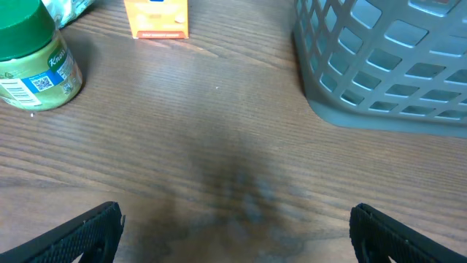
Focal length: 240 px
<question>I need the green-lidded jar at the container located at (381, 48). Do I move it left or right in the picture?</question>
<answer>Right.</answer>
<question>Moving the orange Redoxon box located at (157, 17) toward the green-lidded jar: up or down, as seen in the picture?</question>
<answer>Down.</answer>
<question>Considering only down and up in the image, which one backs the gripper off from the container located at (381, 48)?</question>
<answer>Down.</answer>
<question>Horizontally, does moving the gripper right lead toward the orange Redoxon box located at (157, 17)? Write 1 for yes and 0 for no.</question>
<answer>0</answer>
<question>So to get the orange Redoxon box located at (157, 17) to the container located at (381, 48), are we moving it closer to the camera or farther from the camera?</question>
<answer>Closer.</answer>
